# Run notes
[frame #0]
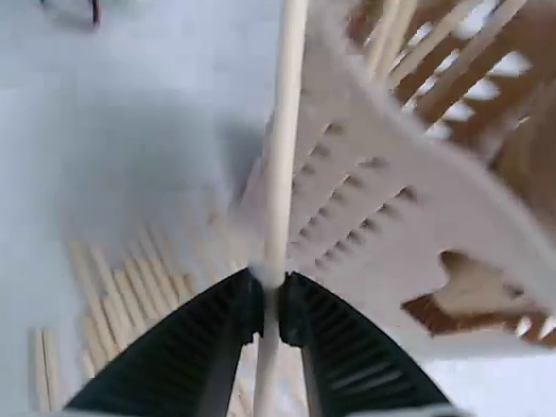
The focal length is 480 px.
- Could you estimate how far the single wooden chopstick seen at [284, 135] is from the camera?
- 4.8 inches
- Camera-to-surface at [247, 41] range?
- 12.8 inches
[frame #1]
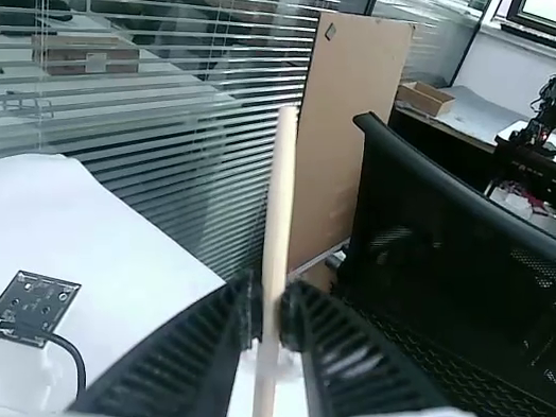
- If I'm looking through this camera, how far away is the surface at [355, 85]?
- 44.2 inches
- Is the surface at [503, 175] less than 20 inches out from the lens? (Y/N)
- N
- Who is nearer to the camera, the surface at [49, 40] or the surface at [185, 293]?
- The surface at [185, 293]
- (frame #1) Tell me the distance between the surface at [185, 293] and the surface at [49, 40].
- 16.2 inches
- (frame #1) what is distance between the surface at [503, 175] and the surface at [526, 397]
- 27.6 inches
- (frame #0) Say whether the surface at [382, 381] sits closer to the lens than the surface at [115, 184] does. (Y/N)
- Y
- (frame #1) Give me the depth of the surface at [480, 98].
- 72.5 inches
